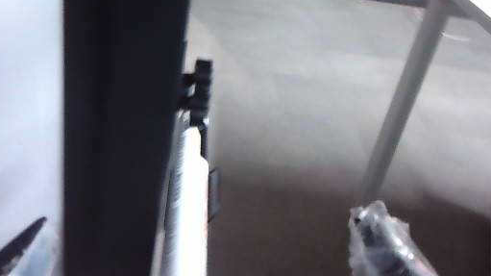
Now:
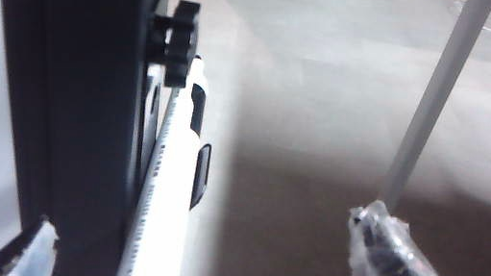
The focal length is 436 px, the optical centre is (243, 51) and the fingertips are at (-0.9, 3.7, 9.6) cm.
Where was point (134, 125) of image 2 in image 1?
[168, 162]
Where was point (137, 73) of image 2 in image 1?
[172, 122]
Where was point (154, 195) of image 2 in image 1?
[178, 216]
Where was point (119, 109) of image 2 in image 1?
[158, 151]
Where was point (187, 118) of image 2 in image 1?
[197, 148]
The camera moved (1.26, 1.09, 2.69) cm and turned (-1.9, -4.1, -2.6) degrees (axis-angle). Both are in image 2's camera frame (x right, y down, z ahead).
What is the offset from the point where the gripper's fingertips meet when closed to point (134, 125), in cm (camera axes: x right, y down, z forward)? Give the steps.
In image 1: (168, 162)
Lens distortion: small
Corrected for the turn = (168, 162) rotated by (1.9, 4.1, 2.6) degrees = (196, 143)
Parallax in x = 196 - 134 = 62 px
Pixels from centre = 196 - 243 = -47 px
Depth = (focal length * move right - pixels from centre * move ahead) / parallax = (436 * 1.26 - (-47) * 2.69) / 62 = (549.36 - (-126.43)) / 62 = 675.79 / 62 = 10.9 cm
Right of the camera = (x - centre x) * depth / focal length = (134 - 243) * 10.9 / 436 = -2.7 cm
Down from the camera = (y - centre y) * depth / focal length = (125 - 51) * 10.9 / 436 = 1.9 cm
Offset = (right, down, depth) - fingertips = (-2.7, 1.9, 10.9) - (-0.9, 3.7, 9.6) = (-1.8, -1.8, 1.3) cm
Between the fingers? no
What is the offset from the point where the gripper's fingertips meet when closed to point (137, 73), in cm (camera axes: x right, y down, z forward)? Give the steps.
In image 1: (172, 122)
Lens distortion: small
Corrected for the turn = (172, 122) rotated by (1.9, 4.1, 2.6) degrees = (201, 104)
Parallax in x = 201 - 137 = 64 px
Pixels from centre = 201 - 243 = -42 px
Depth = (focal length * move right - pixels from centre * move ahead) / parallax = (436 * 1.26 - (-42) * 2.69) / 64 = (549.36 - (-112.98)) / 64 = 662.34 / 64 = 10.3 cm
Right of the camera = (x - centre x) * depth / focal length = (137 - 243) * 10.3 / 436 = -2.5 cm
Down from the camera = (y - centre y) * depth / focal length = (73 - 51) * 10.3 / 436 = 0.5 cm
Offset = (right, down, depth) - fingertips = (-2.5, 0.5, 10.3) - (-0.9, 3.7, 9.6) = (-1.6, -3.2, 0.7) cm
Between the fingers? no
